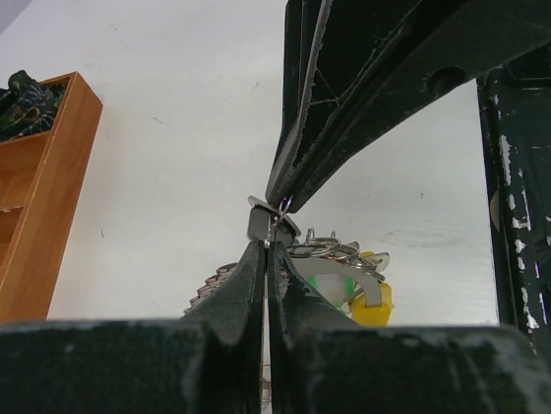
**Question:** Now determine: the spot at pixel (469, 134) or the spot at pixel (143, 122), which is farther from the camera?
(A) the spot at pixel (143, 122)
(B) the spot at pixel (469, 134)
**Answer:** (A)

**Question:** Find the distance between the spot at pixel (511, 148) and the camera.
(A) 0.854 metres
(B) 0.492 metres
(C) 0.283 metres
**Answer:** (C)

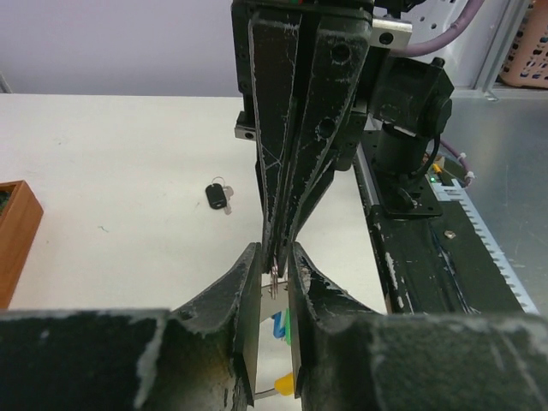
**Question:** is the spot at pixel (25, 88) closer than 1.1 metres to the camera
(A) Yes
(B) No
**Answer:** (A)

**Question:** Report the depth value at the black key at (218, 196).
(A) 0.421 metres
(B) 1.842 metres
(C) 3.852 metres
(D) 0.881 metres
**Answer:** (A)

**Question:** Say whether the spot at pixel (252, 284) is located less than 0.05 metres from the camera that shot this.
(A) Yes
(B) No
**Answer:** (B)

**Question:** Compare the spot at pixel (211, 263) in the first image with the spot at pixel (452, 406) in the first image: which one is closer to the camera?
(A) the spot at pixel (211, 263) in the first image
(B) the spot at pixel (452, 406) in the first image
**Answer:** (B)

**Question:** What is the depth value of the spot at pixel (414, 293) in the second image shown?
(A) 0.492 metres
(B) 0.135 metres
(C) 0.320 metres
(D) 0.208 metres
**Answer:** (C)

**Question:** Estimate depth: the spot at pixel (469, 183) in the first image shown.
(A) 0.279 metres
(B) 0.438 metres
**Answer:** (A)

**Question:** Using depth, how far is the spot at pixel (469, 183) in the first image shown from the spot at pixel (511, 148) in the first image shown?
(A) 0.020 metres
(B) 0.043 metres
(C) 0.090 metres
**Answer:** (B)

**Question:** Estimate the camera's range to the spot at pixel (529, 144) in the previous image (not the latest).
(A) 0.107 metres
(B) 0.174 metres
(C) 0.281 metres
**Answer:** (C)

